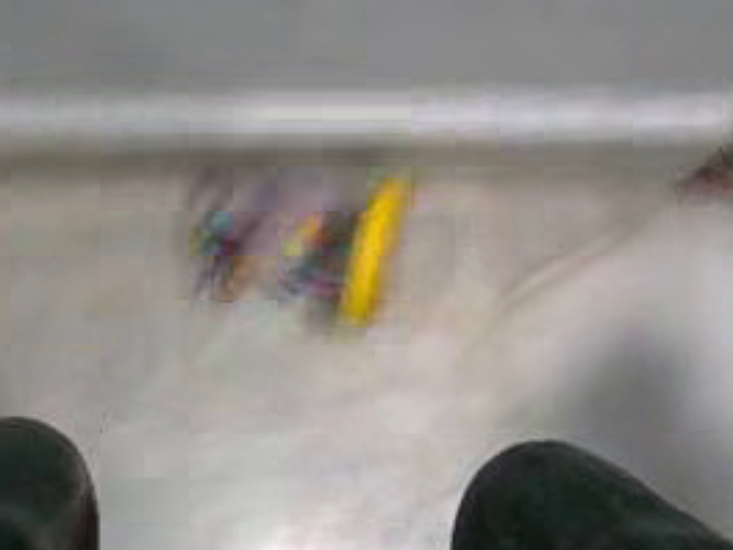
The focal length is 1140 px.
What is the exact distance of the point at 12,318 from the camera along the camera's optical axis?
64.5 centimetres

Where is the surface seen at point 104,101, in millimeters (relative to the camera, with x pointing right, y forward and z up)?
(-132, 563, 87)

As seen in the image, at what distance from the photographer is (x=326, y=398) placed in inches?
26.52

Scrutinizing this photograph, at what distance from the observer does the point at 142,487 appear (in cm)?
64.1

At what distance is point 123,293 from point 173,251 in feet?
0.128

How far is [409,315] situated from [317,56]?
0.210 metres

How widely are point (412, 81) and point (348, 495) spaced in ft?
0.804

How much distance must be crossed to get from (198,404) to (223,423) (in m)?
0.019

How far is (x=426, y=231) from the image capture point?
2.318 feet

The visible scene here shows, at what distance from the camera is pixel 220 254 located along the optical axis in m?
0.672

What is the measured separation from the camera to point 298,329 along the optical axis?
67.8cm

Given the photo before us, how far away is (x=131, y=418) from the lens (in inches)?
25.51

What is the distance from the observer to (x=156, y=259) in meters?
0.669

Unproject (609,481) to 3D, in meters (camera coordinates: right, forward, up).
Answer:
(0.019, 0.091, -0.016)

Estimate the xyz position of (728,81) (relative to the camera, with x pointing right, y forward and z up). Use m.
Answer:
(0.180, 0.611, 0.095)

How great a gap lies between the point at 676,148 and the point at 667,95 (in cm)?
5.6

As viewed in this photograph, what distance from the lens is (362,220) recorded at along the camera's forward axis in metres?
0.680

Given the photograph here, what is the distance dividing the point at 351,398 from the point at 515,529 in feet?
1.920
